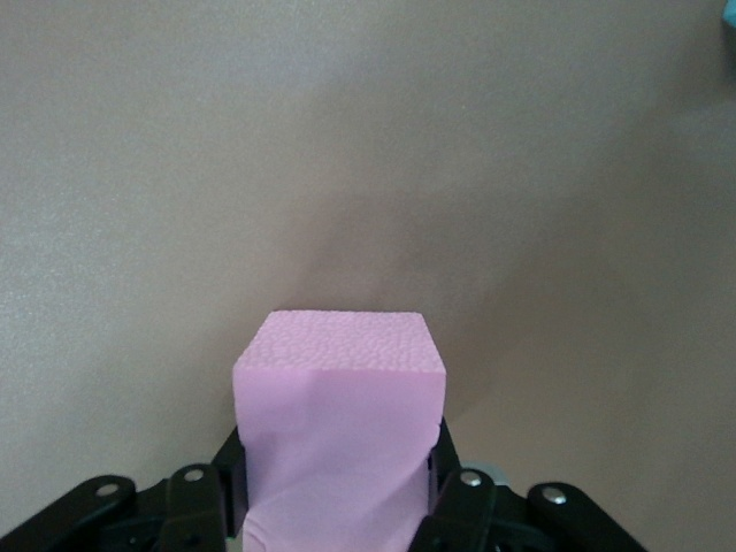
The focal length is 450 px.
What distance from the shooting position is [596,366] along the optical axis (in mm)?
211

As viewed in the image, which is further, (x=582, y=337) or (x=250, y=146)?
(x=582, y=337)

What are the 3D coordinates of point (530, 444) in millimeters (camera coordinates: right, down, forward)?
(76, 78, 213)

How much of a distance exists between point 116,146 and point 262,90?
0.178 ft

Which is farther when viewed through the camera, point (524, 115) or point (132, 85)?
point (524, 115)

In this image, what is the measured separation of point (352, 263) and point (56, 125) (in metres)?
0.112

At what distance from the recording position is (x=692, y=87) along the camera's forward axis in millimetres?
191

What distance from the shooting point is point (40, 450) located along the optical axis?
0.170m

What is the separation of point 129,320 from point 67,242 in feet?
0.114

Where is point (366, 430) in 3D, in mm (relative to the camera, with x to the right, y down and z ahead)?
(-2, 44, 130)

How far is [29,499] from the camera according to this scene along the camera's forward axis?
0.173 m

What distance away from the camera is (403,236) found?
18.0 centimetres

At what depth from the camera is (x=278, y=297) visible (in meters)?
0.175

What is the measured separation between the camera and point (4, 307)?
0.157 meters

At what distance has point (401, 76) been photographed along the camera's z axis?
0.548 feet

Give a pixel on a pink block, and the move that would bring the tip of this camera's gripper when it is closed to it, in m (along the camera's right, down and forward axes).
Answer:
(339, 442), offset (0.001, -0.015, -0.034)

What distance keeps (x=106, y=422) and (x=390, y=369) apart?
12.2 cm

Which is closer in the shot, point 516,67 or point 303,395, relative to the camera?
point 303,395
